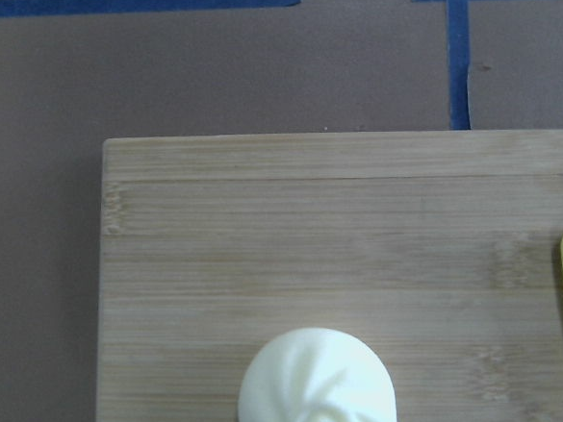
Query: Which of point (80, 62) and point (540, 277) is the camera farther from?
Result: point (80, 62)
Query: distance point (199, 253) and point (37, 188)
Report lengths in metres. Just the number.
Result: 0.088
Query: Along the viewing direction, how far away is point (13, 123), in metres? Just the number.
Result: 0.210
